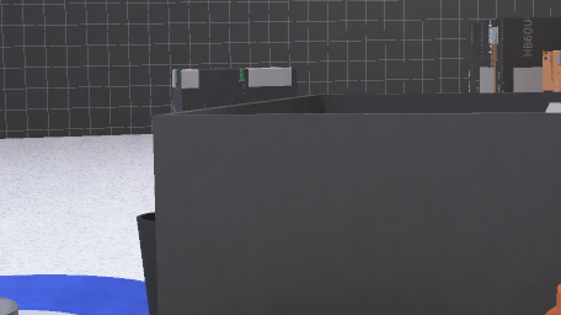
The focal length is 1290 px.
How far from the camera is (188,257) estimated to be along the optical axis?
0.621 metres

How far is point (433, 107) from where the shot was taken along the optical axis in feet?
2.880

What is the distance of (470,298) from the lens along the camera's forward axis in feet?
1.915

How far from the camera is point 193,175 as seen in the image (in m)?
0.617

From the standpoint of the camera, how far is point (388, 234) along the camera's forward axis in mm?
592

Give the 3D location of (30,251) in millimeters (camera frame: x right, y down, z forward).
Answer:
(-261, 98, 1341)

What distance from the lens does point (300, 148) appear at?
1.971 feet

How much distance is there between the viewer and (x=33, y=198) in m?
1.861

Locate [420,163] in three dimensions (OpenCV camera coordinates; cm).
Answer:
(6.3, 0.3, 58.5)

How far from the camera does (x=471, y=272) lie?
583 millimetres

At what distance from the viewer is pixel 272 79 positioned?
0.997 metres

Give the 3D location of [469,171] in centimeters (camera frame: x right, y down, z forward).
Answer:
(8.4, 0.6, 57.9)
